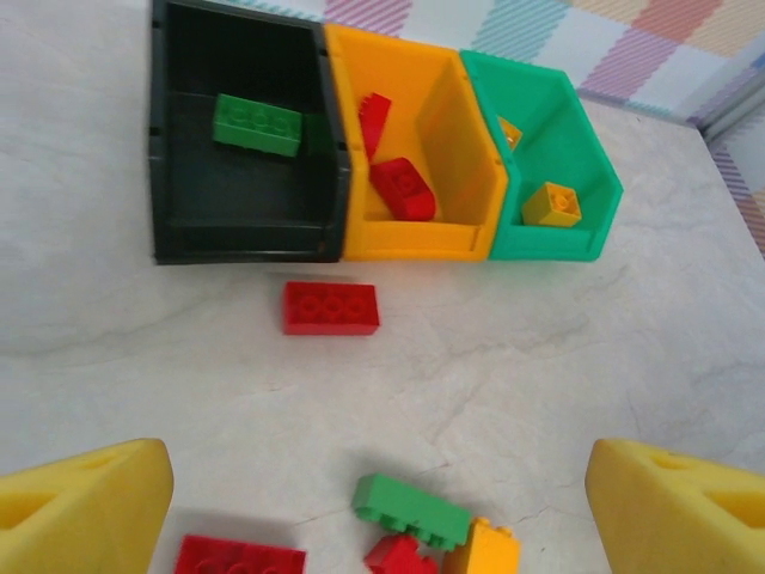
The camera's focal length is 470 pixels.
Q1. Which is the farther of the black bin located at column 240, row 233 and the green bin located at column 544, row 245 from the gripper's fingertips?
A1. The green bin.

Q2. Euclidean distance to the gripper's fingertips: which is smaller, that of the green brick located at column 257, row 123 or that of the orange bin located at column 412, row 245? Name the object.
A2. The orange bin.

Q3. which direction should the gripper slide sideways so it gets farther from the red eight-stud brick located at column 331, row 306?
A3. Right.

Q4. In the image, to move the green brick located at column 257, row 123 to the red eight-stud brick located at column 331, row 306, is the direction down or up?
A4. Down.

